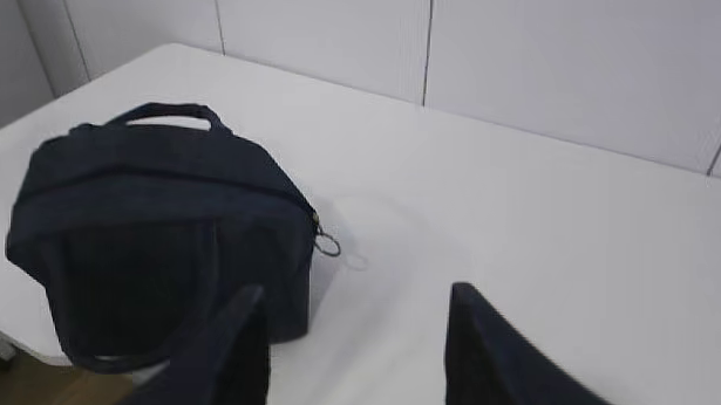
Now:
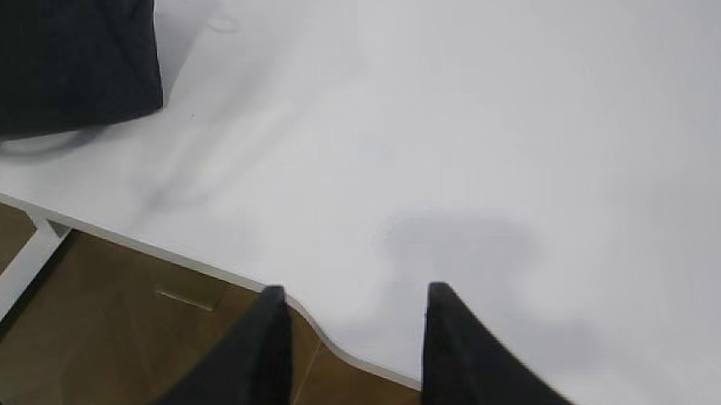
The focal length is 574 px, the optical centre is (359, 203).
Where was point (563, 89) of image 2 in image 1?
[646, 340]
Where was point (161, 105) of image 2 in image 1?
[306, 331]
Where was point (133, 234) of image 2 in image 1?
out of view
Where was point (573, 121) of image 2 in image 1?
[656, 373]
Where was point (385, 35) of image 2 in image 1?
[487, 278]
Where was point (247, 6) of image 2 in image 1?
[376, 246]
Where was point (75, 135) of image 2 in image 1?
hidden
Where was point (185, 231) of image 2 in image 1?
out of view
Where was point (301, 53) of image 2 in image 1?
[418, 290]
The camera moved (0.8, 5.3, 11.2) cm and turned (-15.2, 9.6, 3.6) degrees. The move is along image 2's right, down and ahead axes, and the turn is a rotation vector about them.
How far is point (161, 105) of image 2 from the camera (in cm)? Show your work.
Same point in image 1: (306, 331)
Lens distortion: small
Without the rotation = (306, 331) rotated by (15.2, -9.6, -3.6) degrees = (212, 184)
Parallax in y = 184 - 105 = 79 px
Pixels from centre = 184 - 203 = -19 px
Depth = (focal length * move down - pixels from centre * move ahead) / parallax = (574 * 5.3 - (-19) * 11.2) / 79 = (3042.2 - (-212.8)) / 79 = 3255 / 79 = 41.2 cm
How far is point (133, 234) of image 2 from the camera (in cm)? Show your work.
Same point in image 1: out of view, so can't triangulate
Estimated depth ~ 35.6 cm
